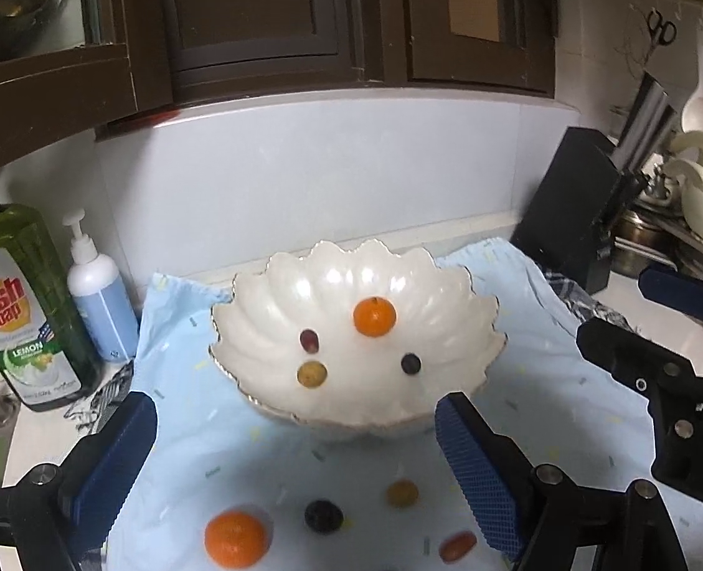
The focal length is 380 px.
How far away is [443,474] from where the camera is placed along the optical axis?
28.4 cm

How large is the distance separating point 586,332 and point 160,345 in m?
0.417

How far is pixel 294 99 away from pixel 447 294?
0.284 m

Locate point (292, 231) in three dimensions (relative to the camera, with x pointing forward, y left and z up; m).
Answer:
(0.469, 0.073, 0.068)

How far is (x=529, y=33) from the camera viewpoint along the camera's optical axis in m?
0.536

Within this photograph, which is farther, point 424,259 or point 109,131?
point 424,259

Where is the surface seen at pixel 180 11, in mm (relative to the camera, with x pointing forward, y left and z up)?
(390, 220, 385)

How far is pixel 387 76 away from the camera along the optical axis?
0.484 meters

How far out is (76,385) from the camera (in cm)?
31.8

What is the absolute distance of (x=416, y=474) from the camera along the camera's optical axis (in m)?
0.284

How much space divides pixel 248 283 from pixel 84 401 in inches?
9.08

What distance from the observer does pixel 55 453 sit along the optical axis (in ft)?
0.873

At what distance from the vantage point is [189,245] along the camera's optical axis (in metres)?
0.418

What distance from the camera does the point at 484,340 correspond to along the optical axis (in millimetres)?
351

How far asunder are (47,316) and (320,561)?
322 millimetres

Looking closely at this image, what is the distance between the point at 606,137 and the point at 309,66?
0.453 m

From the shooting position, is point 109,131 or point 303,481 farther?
point 109,131

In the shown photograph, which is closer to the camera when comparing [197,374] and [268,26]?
[197,374]

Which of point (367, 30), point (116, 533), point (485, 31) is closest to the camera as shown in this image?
point (116, 533)

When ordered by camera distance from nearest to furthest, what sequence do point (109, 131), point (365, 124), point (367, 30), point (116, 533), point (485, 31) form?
point (116, 533) < point (109, 131) < point (365, 124) < point (367, 30) < point (485, 31)

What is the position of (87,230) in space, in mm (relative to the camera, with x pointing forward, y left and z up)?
(350, 292, 64)

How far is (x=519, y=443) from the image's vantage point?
0.303m

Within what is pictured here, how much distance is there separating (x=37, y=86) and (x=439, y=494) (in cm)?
43.7
